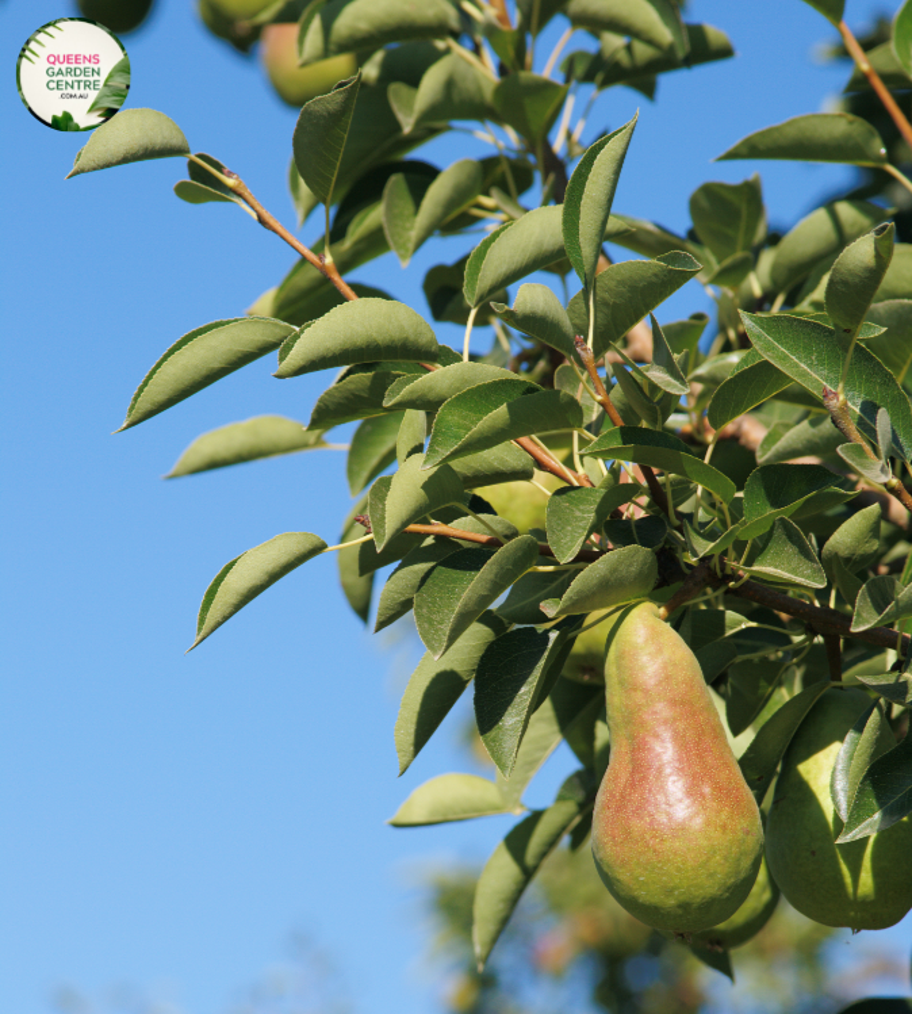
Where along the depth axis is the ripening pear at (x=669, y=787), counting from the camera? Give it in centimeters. 47.0
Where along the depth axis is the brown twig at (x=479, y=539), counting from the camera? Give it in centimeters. 51.1
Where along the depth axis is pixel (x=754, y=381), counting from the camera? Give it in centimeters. 50.2
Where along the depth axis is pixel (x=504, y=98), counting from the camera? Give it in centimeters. 69.6
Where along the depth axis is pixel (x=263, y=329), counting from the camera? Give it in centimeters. 50.0
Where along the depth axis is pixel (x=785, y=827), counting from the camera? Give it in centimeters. 52.8
